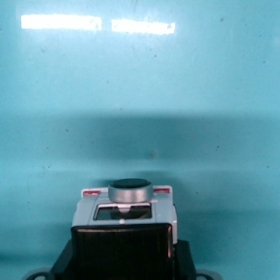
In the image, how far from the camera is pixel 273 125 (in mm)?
179

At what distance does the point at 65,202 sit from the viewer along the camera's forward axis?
0.609 ft

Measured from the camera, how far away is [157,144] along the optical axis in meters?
0.18

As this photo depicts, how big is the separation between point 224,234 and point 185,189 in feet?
0.15

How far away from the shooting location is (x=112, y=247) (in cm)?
12.2

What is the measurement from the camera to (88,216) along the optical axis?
5.05 inches

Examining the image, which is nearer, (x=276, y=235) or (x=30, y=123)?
(x=30, y=123)

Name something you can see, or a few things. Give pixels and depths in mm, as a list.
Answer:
- jeep toy [123, 258]: 122 mm
- bin floor [146, 88]: 171 mm

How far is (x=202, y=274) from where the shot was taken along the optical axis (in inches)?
4.54

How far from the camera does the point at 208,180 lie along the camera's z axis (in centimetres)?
18.5

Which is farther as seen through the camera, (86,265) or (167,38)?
(167,38)

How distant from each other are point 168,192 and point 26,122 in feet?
0.31

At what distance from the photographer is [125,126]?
176 mm

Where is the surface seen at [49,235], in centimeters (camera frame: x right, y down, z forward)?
(-6.2, 6.6, 19.0)

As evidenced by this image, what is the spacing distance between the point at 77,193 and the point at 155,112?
7.3cm

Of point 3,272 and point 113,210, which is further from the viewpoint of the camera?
point 3,272

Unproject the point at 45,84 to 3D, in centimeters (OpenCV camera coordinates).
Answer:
(-5.6, -3.3, 16.9)

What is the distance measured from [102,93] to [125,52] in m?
0.03
